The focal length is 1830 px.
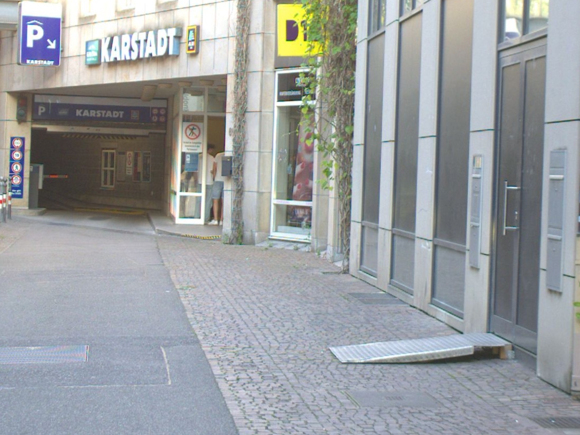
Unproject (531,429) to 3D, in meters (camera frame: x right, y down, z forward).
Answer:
(1.41, 1.22, 10.77)

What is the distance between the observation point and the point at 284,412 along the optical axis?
37.1 feet

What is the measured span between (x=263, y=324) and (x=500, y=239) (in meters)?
3.10

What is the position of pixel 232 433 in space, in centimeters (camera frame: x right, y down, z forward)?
(-33, 121, 1034)

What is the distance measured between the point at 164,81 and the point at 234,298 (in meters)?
20.2

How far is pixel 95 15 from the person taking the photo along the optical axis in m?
43.1

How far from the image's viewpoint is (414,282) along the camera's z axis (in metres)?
20.2

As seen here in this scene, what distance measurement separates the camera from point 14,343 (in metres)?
15.4

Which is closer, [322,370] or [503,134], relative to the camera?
[322,370]

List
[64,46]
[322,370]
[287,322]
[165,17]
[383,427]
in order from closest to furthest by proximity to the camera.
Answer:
[383,427], [322,370], [287,322], [165,17], [64,46]

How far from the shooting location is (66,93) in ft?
159

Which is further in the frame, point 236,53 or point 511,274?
point 236,53

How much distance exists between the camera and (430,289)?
18822 millimetres

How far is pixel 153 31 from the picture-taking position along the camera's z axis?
1548 inches

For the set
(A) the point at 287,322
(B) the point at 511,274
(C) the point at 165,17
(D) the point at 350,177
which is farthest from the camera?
(C) the point at 165,17

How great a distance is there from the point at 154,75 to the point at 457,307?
912 inches

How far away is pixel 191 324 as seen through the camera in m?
17.2

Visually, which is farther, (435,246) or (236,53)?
(236,53)

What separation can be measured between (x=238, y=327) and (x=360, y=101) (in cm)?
916

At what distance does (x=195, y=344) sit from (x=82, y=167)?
43.7 metres

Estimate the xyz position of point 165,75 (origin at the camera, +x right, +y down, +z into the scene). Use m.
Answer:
(-2.64, -3.01, 38.96)

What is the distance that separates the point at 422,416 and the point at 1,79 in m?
40.6

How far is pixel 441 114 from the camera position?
724 inches
